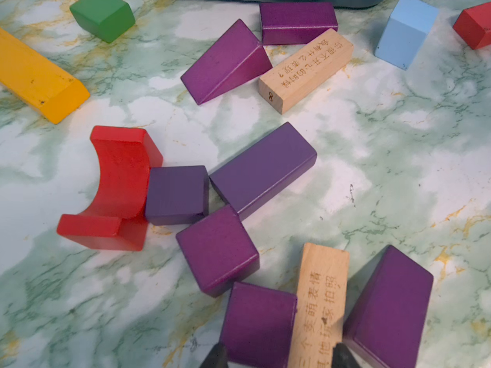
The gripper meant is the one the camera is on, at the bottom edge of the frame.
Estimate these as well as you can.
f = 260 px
Operator: What side-to-side motion aligns the claw with the purple wedge? A rough figure will do.
Robot: 6 centimeters to the right.
Operator: In this image, how far are the gripper's fingertips from the red arch? A rough figure will do.
Robot: 12 centimeters.
Operator: Are my fingertips within 3.8 centimeters of the purple cube? Write 1 for yes and 0 for no.
Robot: 1
Operator: aim check on the tan lettered bar, tolerance 4 centimeters
Write 1 for yes and 0 for no.
Robot: 1
Operator: Moving forward 7 centimeters along where it's aimed, does the hand stay short of the purple wedge? Write 1 for yes and 0 for no.
Robot: 0
